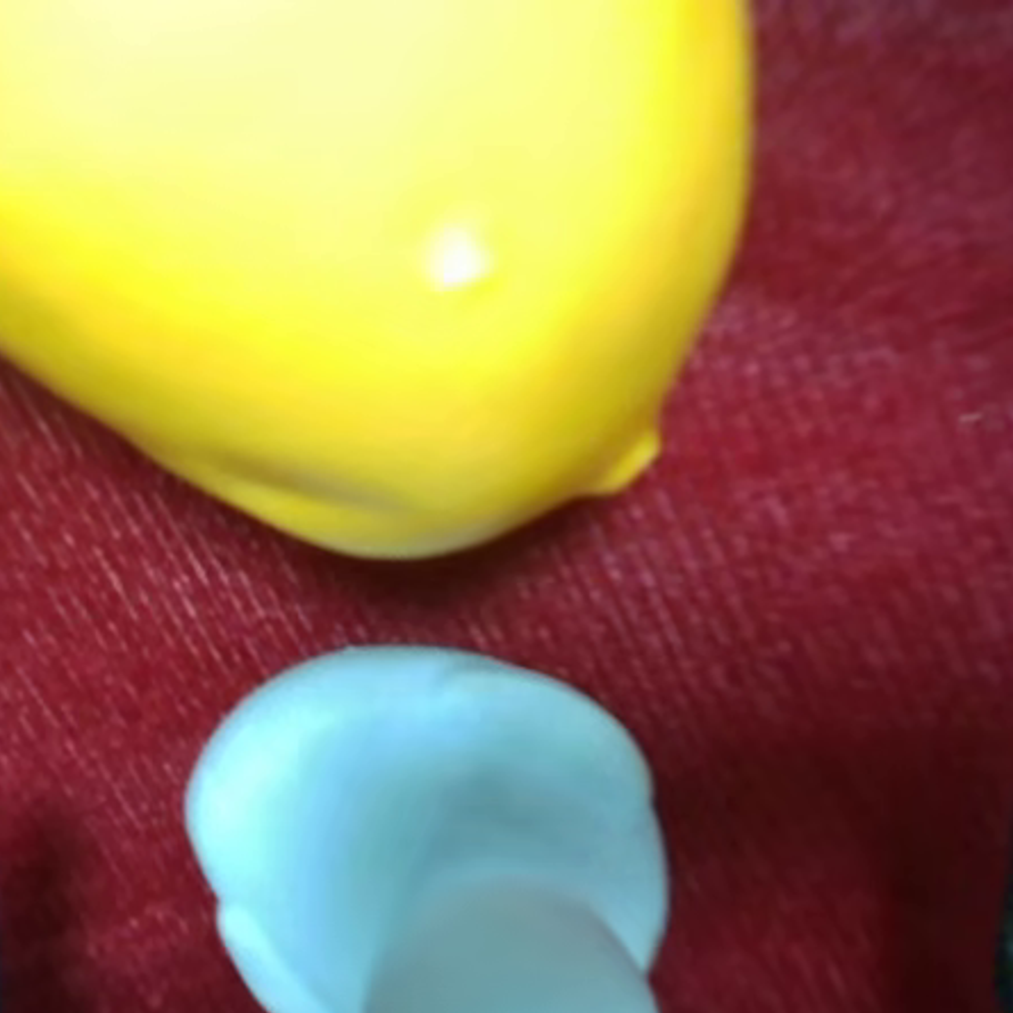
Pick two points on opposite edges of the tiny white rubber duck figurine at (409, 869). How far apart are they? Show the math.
Physical size ≈ 4.4 cm
Edge pixels: (203, 869), (665, 869)
Size in the image = 665 − 203 = 462 px
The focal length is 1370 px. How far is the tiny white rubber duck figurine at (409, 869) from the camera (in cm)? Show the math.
Distance from the camera = focal length × physical size / size in the image = 1370 × 4.4 / 462 = 13.0 cm
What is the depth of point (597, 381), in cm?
8.9
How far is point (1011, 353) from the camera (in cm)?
13.4
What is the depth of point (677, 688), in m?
0.146
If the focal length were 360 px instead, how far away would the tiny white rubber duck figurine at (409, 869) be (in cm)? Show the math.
Distance from the camera = focal length × physical size / size in the image = 360 × 4.4 / 462 = 3.4 cm
